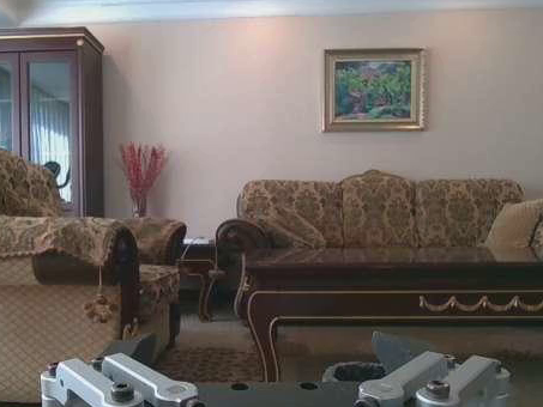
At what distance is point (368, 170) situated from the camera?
3.725 m

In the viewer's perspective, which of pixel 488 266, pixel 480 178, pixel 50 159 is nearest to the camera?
pixel 488 266

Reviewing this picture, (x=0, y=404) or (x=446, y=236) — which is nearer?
(x=0, y=404)

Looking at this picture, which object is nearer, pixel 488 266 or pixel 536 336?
pixel 488 266

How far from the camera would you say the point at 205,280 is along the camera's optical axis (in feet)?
9.663

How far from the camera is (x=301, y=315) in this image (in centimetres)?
166.0

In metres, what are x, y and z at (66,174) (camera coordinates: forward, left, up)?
(3.427, 1.521, 0.218)

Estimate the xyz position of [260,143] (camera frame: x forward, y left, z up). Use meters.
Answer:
(3.816, 0.092, 0.478)

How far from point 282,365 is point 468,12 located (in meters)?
3.205

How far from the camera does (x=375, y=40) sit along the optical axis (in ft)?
12.661

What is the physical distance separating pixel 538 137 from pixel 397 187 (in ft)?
4.099

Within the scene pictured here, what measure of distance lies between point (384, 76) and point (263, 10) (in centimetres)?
109.3

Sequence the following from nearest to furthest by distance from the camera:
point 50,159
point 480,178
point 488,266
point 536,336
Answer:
point 488,266 < point 536,336 < point 50,159 < point 480,178

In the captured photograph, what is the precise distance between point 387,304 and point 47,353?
116.9cm

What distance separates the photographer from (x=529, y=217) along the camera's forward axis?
3.088 metres

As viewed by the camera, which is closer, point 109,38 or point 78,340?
point 78,340

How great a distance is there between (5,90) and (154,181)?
4.193 ft

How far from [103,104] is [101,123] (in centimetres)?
18.2

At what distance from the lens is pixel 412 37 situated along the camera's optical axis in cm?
386.2

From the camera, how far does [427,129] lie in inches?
150.89

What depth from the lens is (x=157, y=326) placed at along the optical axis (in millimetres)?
1978

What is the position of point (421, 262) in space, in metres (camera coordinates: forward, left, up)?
(1.644, -0.510, -0.205)

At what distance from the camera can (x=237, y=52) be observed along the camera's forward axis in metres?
3.846
